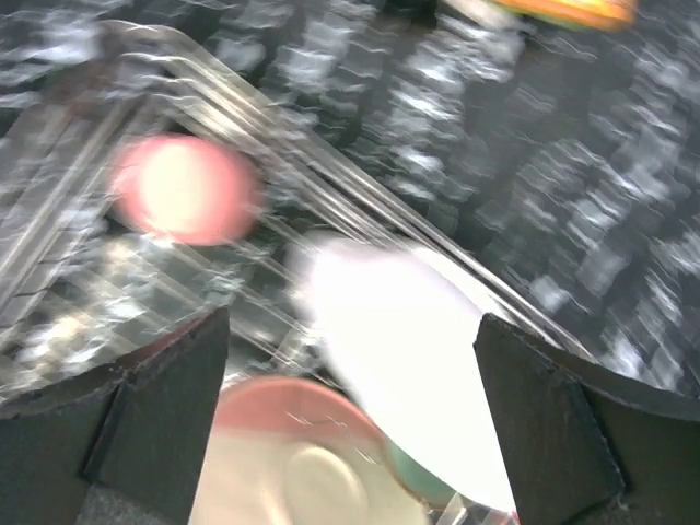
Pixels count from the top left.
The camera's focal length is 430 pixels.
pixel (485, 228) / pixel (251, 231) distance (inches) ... 8.7
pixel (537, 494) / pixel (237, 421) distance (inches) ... 9.1
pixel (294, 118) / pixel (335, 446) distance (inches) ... 10.7
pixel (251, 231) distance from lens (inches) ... 14.8
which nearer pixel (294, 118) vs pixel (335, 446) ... pixel (335, 446)
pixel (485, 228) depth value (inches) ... 16.4
